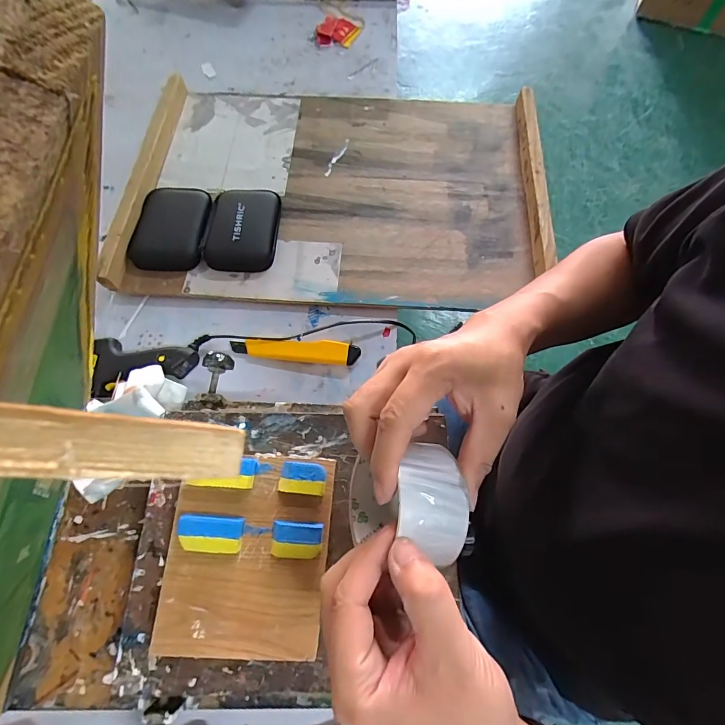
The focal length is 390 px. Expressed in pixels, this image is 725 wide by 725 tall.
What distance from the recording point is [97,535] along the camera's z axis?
385 mm

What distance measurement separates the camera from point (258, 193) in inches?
21.94

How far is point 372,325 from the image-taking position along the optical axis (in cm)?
50.4

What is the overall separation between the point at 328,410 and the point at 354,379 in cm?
6.6

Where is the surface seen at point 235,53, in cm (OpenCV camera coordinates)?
(-22.8, -55.2, 69.0)

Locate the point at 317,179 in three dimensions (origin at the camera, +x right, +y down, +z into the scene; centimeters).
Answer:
(-6.9, -28.1, 59.1)

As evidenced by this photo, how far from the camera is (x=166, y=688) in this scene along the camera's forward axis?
1.028 ft

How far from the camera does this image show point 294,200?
0.580 metres

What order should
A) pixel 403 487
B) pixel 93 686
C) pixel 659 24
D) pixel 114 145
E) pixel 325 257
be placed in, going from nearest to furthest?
pixel 403 487 → pixel 93 686 → pixel 325 257 → pixel 114 145 → pixel 659 24

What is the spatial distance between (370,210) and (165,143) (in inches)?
12.56

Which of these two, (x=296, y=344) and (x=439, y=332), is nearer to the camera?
(x=296, y=344)

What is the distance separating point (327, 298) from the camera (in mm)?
519

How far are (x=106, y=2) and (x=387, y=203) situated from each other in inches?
29.26

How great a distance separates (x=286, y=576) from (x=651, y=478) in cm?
28.5

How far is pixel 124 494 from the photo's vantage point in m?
0.401

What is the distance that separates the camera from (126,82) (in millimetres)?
682

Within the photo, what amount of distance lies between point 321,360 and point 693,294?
0.357m

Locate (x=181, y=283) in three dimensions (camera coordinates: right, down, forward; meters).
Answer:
(-0.247, -0.107, 0.526)

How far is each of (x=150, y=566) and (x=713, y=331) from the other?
447mm

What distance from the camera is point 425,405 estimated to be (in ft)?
0.763

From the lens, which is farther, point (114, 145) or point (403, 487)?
point (114, 145)

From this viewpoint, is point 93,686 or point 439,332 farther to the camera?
point 439,332

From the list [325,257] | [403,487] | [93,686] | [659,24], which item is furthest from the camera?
[659,24]
